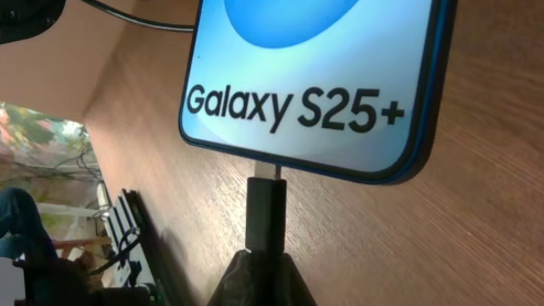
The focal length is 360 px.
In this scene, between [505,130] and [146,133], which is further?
[146,133]

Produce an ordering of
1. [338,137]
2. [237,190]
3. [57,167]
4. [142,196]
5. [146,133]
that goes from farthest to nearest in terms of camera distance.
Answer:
[57,167]
[146,133]
[142,196]
[237,190]
[338,137]

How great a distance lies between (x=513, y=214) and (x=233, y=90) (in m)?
0.203

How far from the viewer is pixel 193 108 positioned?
4.25 inches

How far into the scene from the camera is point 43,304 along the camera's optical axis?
29.2 centimetres

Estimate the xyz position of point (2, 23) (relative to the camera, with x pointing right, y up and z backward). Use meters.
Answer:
(-0.135, 0.065, -0.174)

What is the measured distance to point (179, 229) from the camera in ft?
1.452

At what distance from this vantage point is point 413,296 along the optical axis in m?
0.244

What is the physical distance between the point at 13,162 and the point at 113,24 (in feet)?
6.955

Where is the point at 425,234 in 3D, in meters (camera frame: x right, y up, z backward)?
(0.105, -0.056, -0.248)

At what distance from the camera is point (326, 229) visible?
0.301m

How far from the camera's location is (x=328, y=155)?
0.248 ft

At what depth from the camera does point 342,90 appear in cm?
7.5

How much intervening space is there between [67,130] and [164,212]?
93.29 inches

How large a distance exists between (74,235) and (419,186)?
2823 millimetres

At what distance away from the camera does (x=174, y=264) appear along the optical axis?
432 millimetres

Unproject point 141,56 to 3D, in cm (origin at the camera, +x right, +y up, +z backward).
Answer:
(-23.7, 17.5, -64.1)

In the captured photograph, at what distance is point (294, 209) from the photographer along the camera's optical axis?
0.329 metres

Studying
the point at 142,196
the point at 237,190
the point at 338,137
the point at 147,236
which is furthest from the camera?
the point at 142,196

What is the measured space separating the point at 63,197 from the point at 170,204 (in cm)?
245.1

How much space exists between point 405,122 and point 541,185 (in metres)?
0.197

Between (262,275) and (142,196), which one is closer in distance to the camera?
(262,275)

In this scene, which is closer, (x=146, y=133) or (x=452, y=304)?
(x=452, y=304)
